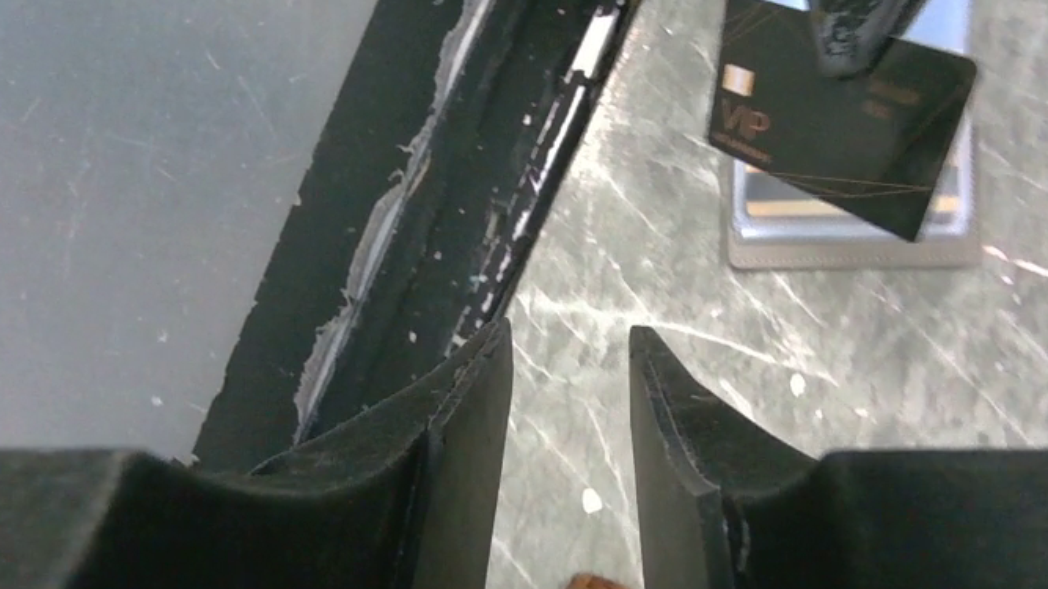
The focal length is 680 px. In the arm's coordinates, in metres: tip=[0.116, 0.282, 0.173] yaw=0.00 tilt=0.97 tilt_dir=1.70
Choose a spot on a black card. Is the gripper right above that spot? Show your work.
Black card: pixel (850, 135)
Going straight down, the gripper lands at: (648, 328)
Offset right in the picture: about 0.072 m
Offset up in the picture: about 0.059 m
Picture right, in the arm's axes = (cos(yaw), sin(yaw)) = (cos(0.00), sin(0.00)) = (1.000, 0.000)
Picture up, in the arm's axes = (-sin(yaw), cos(yaw)) = (0.000, 1.000)
Move = offset right * picture right + offset up * picture up = 0.072 * (1.000, 0.000) + 0.059 * (0.000, 1.000) = (0.072, 0.059) m
Goal = tip + move = (0.116, 0.282) + (0.072, 0.059) = (0.188, 0.341) m
Length of the move = sqrt(0.072^2 + 0.059^2) = 0.093 m
Lined up (within 0.02 m)? 0.093 >= 0.02, so no
